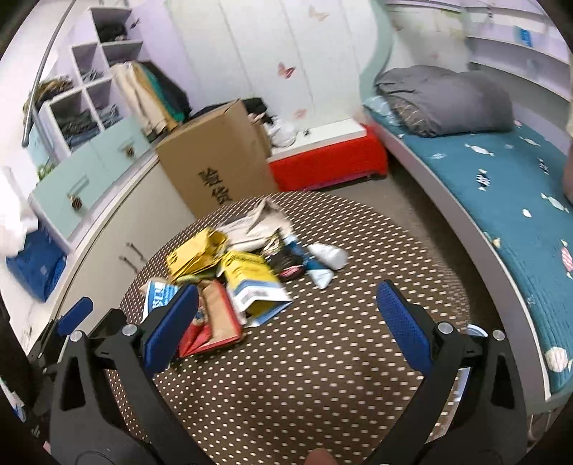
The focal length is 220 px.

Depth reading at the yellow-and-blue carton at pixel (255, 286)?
24.1 centimeters.
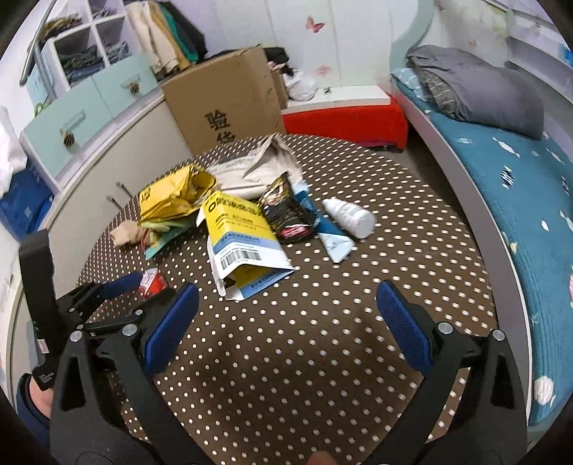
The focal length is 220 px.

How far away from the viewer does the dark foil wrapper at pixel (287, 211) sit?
21.9 centimeters.
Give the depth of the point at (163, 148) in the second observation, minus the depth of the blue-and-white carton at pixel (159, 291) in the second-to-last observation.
60.7 centimeters.
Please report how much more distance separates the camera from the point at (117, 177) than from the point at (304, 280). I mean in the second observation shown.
43.9 centimeters.
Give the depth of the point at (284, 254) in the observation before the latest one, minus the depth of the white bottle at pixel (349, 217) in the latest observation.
11.4 centimeters.
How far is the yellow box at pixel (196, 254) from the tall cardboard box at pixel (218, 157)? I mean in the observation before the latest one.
82.2 centimeters.
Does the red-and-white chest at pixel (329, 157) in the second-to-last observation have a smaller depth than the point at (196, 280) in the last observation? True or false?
False.
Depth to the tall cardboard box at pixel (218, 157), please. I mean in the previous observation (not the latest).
99.4 centimeters.
